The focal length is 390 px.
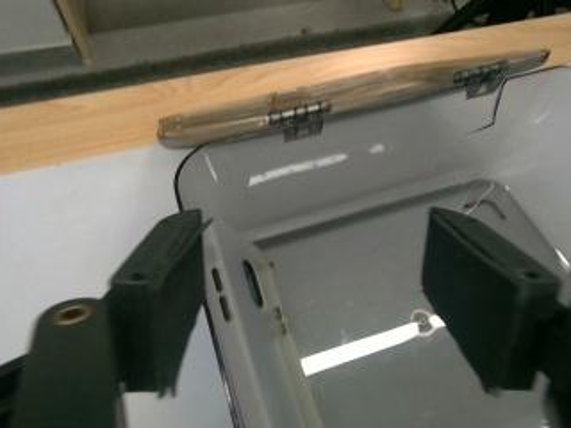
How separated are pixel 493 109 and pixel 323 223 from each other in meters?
0.120

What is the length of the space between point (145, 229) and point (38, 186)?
87 mm

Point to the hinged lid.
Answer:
[352, 98]

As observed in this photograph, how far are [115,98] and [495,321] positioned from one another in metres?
0.349

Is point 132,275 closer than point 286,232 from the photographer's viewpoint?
Yes

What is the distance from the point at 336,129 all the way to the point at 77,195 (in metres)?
0.185

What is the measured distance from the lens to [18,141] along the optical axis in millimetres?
307

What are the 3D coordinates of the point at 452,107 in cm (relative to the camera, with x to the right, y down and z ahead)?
(9.0, -5.7, 21.1)

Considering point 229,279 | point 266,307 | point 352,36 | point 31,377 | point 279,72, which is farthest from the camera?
point 352,36

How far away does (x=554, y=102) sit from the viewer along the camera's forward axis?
0.222 m

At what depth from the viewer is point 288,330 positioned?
0.220 metres

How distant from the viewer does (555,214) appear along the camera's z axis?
0.826 ft

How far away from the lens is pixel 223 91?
348mm

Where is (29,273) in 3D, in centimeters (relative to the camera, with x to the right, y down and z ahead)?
(-15.7, 3.7, 23.0)

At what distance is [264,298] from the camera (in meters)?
0.225

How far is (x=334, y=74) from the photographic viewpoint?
0.370m

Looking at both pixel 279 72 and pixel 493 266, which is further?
pixel 279 72

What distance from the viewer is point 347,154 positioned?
215 mm

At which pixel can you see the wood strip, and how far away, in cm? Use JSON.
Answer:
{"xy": [31, 134], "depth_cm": 31.3}
